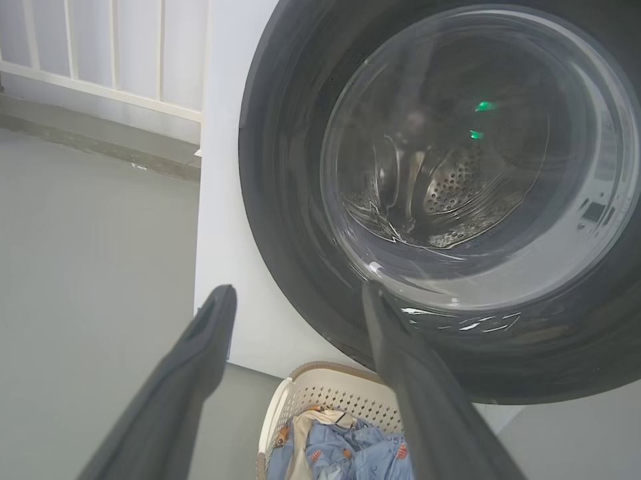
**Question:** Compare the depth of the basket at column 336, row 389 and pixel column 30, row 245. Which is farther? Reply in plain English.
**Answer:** Of the basket at column 336, row 389 and pixel column 30, row 245, the one sitting further away is pixel column 30, row 245.

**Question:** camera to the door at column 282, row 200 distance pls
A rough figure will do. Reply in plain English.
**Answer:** In this image, the depth of the door at column 282, row 200 is roughly 16 inches.

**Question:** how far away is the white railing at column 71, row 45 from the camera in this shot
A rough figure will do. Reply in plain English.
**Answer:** The distance from the camera to the white railing at column 71, row 45 is 49 inches.

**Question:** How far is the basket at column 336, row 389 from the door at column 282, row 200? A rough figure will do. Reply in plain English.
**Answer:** The distance of the basket at column 336, row 389 from the door at column 282, row 200 is about 13 inches.

